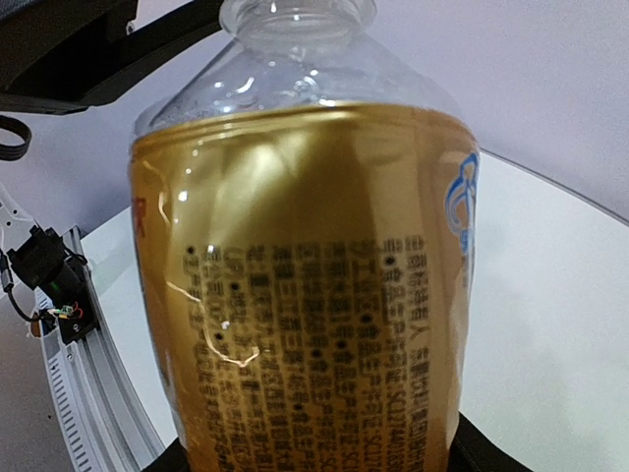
Query: How much distance separates the camera from the gold label located at 314,295 (mm)? A rough figure will do. Number only.
Result: 50
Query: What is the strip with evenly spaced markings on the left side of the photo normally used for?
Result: A strip with such markings is normally used for measuring lengths or positions.
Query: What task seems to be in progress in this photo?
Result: The task seems to be grasping and handling a bottle over a white surface.
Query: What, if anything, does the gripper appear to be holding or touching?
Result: The gripper appears to be holding a clear plastic bottle with a gold label.
Query: What is the distance between the camera and the spot at pixel 463,403 (mm)? A rough figure will do. Number only.
Result: 293
